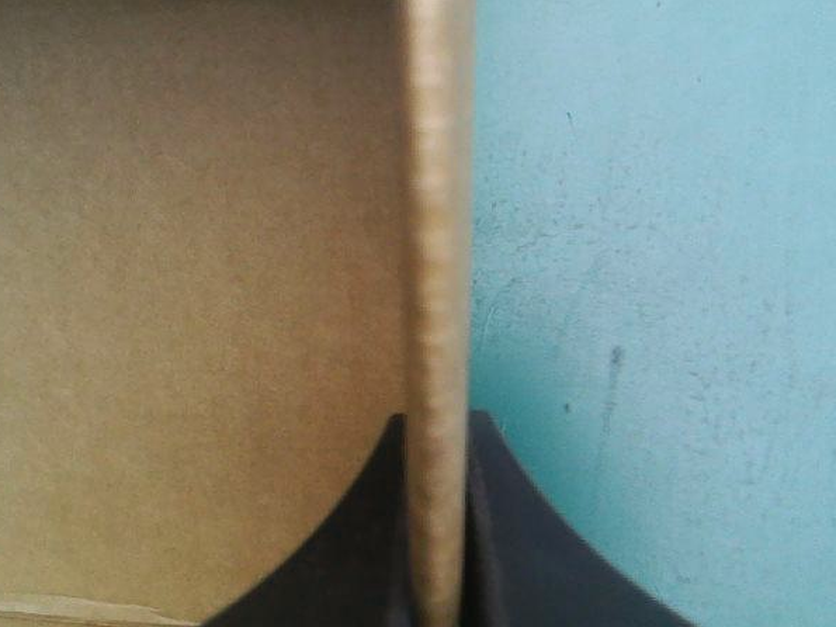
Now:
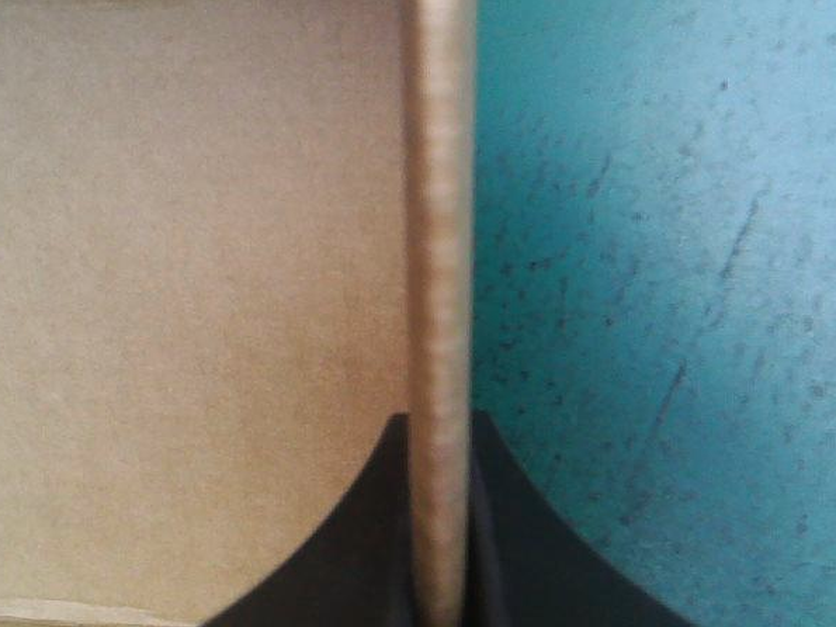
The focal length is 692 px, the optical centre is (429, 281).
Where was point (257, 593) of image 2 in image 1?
on the gripper
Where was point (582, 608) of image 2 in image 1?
on the gripper
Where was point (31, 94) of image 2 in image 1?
out of view
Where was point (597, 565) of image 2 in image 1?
on the gripper
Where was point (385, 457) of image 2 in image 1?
on the gripper
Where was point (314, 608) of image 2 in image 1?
on the gripper
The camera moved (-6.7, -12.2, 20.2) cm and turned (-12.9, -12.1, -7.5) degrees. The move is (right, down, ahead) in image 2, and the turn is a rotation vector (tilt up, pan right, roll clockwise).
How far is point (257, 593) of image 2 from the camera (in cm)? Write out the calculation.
Match in image 1: it moves with the camera, so can't triangulate
Depth by eye ≈ 6.9 cm
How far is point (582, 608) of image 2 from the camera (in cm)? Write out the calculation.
Match in image 1: it moves with the camera, so can't triangulate
Depth by eye ≈ 6.6 cm
